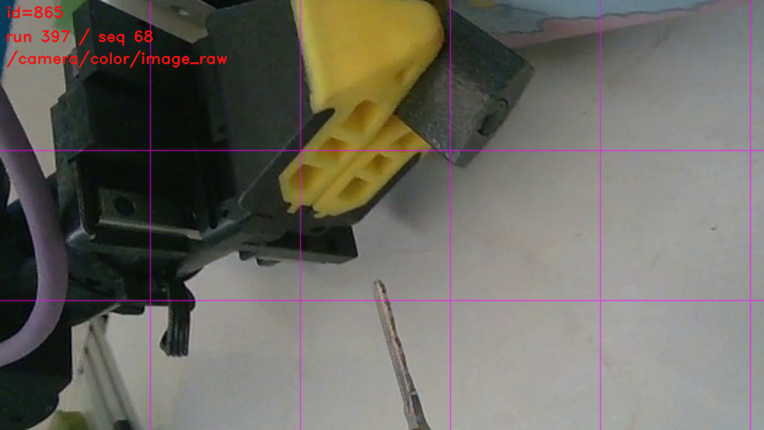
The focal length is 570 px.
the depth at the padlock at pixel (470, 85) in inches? 5.9 inches
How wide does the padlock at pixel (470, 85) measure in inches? 1.0 inches
